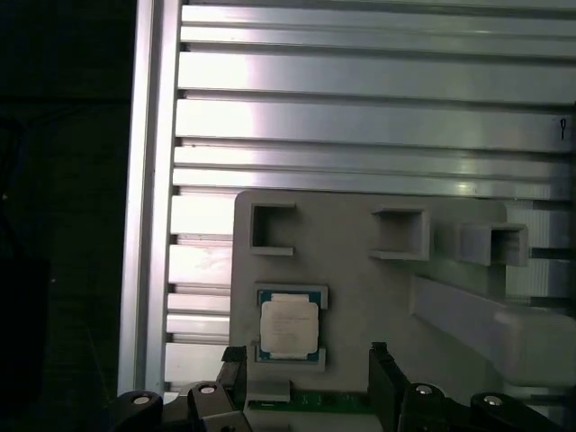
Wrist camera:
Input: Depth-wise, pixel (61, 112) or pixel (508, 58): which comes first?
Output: Pixel (508, 58).
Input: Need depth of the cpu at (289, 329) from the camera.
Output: Approx. 26.6 centimeters.
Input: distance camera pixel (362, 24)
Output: Approx. 29.5 centimeters.
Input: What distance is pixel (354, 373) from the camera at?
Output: Approx. 28.1 centimeters.
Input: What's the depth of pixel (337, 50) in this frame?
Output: Approx. 29.5 centimeters.
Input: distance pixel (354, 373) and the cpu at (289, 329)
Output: Approx. 6.6 centimeters.
